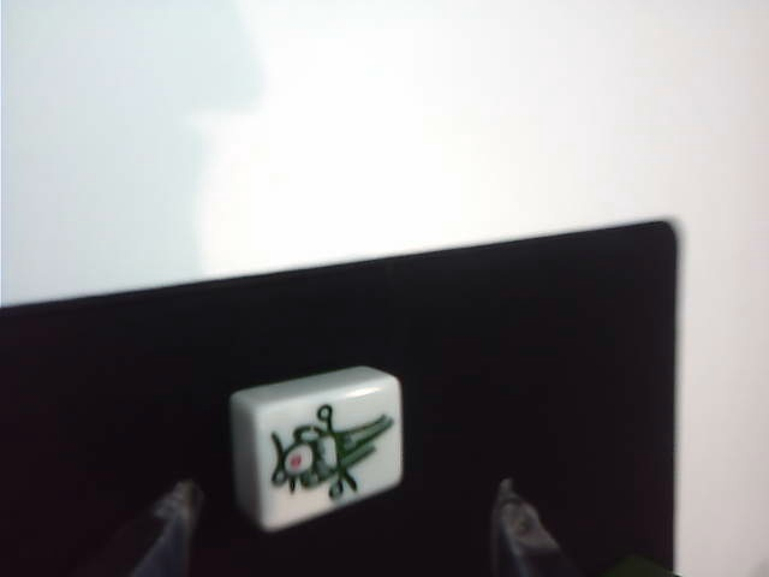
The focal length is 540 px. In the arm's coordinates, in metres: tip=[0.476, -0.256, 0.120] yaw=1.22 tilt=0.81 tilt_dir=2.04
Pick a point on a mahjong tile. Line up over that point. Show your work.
Mahjong tile: at (319, 446)
Going straight down, the gripper lands at: (235, 445)
Error right in the image ~ 0.021 m
Error up in the image ~ -0.001 m
Image right, in the arm's axes = (cos(yaw), sin(yaw)) = (cos(1.22), sin(1.22)) = (0.344, 0.939)
Image up, in the arm's axes = (-sin(yaw), cos(yaw)) = (-0.939, 0.344)
Move = error right * image right + error up * image up = 0.021 * (0.344, 0.939) + (-0.001) * (-0.939, 0.344) = (0.008, 0.019) m
Target = tip + move = (0.476, -0.256) + (0.008, 0.019) = (0.484, -0.237) m
Length of the move = sqrt(0.008**2 + 0.019**2) = 0.021 m
Lined up before the move (within 0.02 m)? 0.021 >= 0.02, so no
